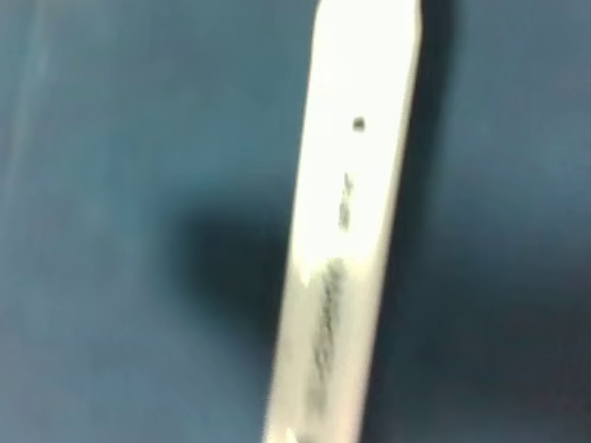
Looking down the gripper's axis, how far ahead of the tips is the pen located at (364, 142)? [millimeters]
About 30 mm
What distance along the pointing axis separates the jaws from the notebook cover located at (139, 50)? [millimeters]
About 51 mm
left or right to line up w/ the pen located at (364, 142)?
Right
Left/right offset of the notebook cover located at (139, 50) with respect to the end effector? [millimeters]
Left: 24 mm
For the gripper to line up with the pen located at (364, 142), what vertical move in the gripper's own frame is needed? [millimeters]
Up: 16 mm
